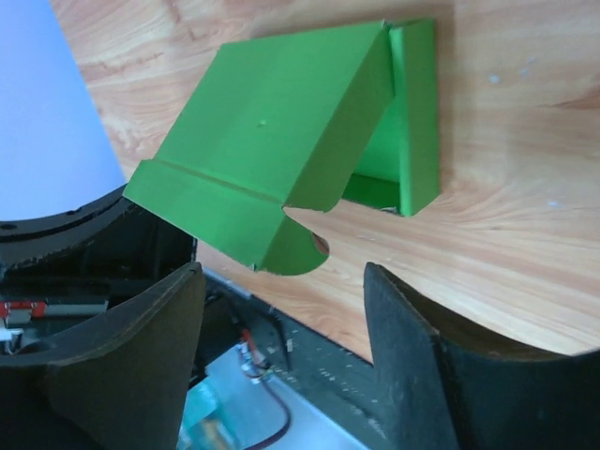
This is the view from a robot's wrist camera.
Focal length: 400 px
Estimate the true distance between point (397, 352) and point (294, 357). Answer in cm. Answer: 34.0
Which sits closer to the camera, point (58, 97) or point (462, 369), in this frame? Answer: point (462, 369)
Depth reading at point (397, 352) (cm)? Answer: 9.7
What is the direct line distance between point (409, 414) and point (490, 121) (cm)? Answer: 12.4
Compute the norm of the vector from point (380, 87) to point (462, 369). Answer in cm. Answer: 12.3
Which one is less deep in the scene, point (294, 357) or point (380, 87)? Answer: point (380, 87)
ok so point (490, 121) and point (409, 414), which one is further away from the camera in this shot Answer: point (490, 121)
